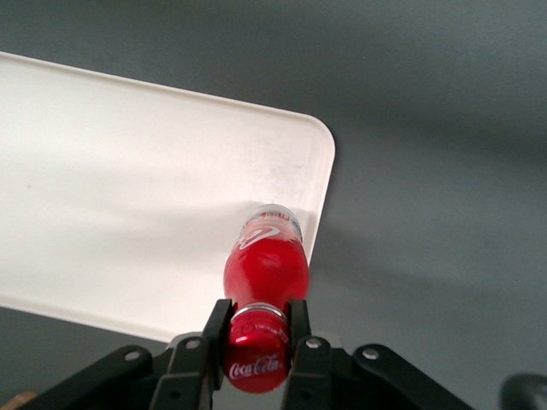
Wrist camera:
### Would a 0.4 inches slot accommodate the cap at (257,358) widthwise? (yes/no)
no

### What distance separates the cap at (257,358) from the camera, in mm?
121 millimetres

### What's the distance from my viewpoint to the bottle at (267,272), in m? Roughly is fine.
0.17 metres

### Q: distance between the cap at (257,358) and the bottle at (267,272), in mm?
50 millimetres

